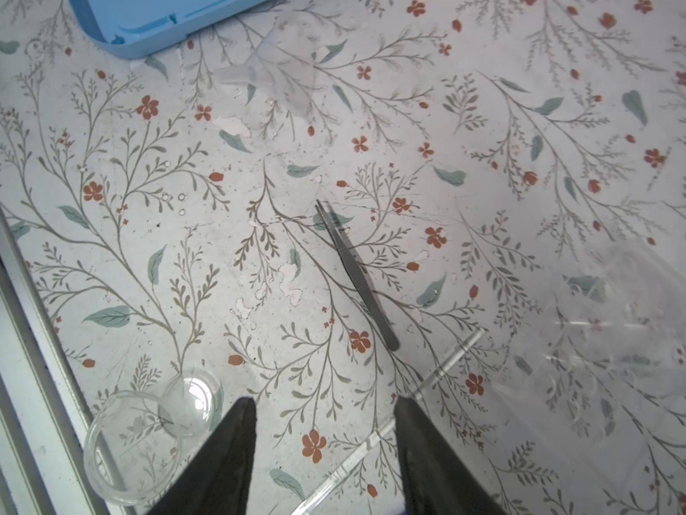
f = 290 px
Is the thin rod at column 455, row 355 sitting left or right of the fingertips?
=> right
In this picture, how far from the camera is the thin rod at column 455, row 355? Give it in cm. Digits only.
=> 20.8
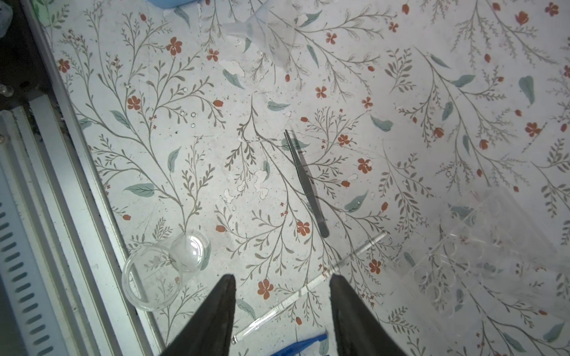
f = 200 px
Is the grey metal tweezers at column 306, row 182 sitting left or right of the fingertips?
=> right
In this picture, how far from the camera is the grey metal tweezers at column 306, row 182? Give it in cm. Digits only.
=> 22.3
